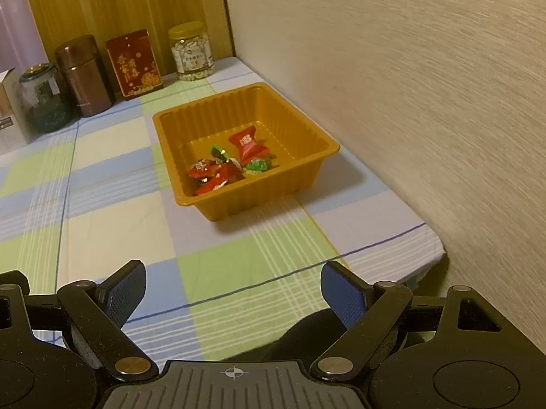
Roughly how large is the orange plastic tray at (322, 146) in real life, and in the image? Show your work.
Real size ≈ 21.3 cm
Opposite edges: (168, 173), (318, 126)
Size in pixels = √((318 − 168)² + (173 − 126)²) = 157 px
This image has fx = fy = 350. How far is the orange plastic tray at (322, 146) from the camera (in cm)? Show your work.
Depth = focal length × real size / size in pixels = 350 × 21.3 / 157 = 47.5 cm
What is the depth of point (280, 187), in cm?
43.9
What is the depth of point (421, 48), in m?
0.30
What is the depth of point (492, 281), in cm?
28.0
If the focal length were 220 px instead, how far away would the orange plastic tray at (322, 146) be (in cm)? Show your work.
Depth = focal length × real size / size in pixels = 220 × 21.3 / 157 = 29.8 cm
